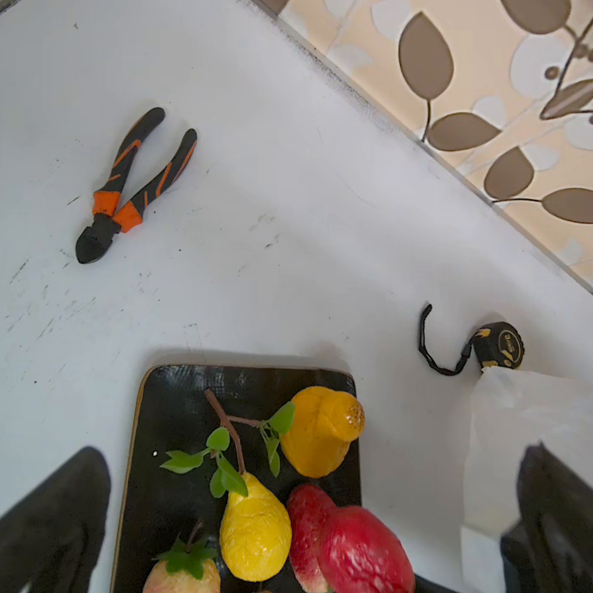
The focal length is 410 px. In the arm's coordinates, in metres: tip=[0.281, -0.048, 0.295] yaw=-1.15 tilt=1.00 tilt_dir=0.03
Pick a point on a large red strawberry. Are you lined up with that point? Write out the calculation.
Large red strawberry: at (363, 560)
Going straight down, the gripper lands at: (125, 450)
Gap right in the picture ≈ 0.126 m
Gap up in the picture ≈ -0.056 m
Picture right, in the arm's axes = (cos(yaw), sin(yaw)) = (cos(-1.15), sin(-1.15)) = (0.408, -0.913)
Picture up, in the arm's axes = (-sin(yaw), cos(yaw)) = (0.913, 0.408)
Move = gap right · picture right + gap up · picture up = 0.126 · (0.408, -0.913) + (-0.056) · (0.913, 0.408) = (0.000, -0.138) m
Target = tip + move = (0.281, -0.048) + (0.000, -0.138) = (0.281, -0.186) m
Length of the move = √(0.000² + (-0.138)²) = 0.138 m
Lined up (within 0.02 m)? 0.138 ≥ 0.02, so no
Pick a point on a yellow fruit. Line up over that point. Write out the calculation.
Yellow fruit: at (257, 527)
Going straight down, the gripper lands at: (125, 450)
Gap right in the picture ≈ 0.089 m
Gap up in the picture ≈ -0.046 m
Picture right, in the arm's axes = (cos(yaw), sin(yaw)) = (cos(-1.15), sin(-1.15)) = (0.408, -0.913)
Picture up, in the arm's axes = (-sin(yaw), cos(yaw)) = (0.913, 0.408)
Move = gap right · picture right + gap up · picture up = 0.089 · (0.408, -0.913) + (-0.046) · (0.913, 0.408) = (-0.006, -0.100) m
Target = tip + move = (0.281, -0.048) + (-0.006, -0.100) = (0.275, -0.148) m
Length of the move = √((-0.006)² + (-0.100)²) = 0.100 m
Lined up to begin with (within 0.02 m)? 0.100 ≥ 0.02, so no
